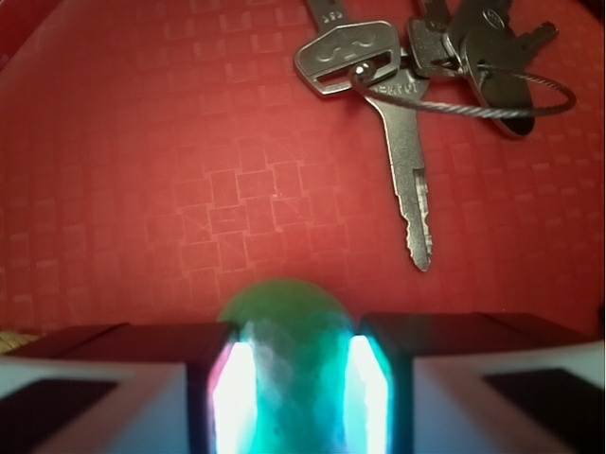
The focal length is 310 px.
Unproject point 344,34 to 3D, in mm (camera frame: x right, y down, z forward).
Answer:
(17, -61, 94)

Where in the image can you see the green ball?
[291,353]

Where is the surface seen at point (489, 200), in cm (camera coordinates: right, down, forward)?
(6.3, -1.0, 9.5)

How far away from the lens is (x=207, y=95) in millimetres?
94

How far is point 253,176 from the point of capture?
0.093 m

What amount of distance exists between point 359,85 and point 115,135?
7.5 cm

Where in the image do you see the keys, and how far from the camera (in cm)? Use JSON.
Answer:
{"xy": [417, 71], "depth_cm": 9.4}

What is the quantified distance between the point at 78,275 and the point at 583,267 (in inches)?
6.31

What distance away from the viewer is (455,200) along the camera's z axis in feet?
0.309

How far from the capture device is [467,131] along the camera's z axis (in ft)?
0.314

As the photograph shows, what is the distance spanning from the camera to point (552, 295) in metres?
0.094

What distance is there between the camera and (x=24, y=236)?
88mm

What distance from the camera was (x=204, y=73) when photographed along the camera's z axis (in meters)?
0.094

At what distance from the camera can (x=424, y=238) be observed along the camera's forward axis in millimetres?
93

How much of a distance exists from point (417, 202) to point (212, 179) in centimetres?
6.2

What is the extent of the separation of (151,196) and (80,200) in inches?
0.85
